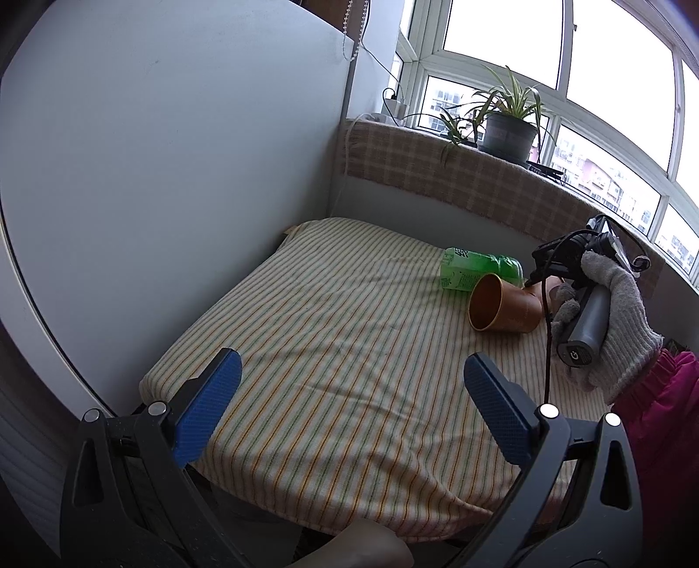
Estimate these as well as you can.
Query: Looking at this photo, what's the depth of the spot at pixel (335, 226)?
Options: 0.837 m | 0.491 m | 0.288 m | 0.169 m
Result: 0.491 m
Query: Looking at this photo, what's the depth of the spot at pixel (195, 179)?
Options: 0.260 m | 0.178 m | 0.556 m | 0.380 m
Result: 0.260 m
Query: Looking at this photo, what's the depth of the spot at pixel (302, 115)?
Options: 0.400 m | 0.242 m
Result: 0.400 m
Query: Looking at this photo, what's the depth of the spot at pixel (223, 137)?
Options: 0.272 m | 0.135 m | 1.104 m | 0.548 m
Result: 0.272 m
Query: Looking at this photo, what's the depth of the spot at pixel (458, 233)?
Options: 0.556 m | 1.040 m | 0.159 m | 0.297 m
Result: 0.556 m
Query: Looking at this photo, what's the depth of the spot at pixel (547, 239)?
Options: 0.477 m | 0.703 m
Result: 0.477 m
